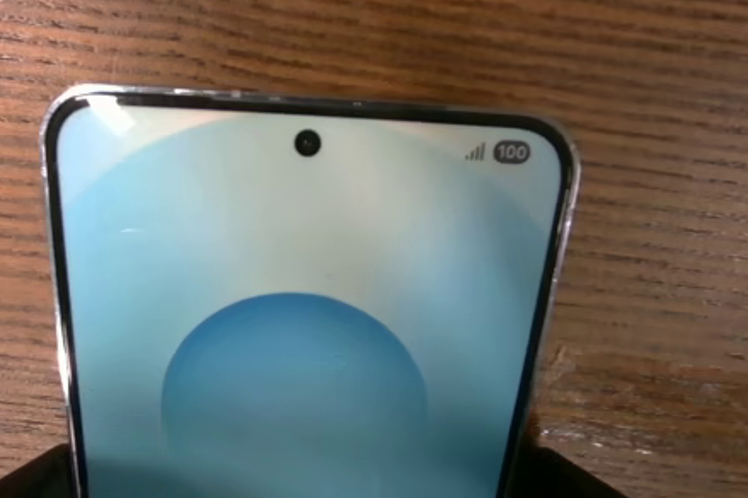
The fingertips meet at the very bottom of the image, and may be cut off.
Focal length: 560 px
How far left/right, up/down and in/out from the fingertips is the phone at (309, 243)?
0.0 centimetres right, 4.3 centimetres up and 0.2 centimetres forward from the fingertips.
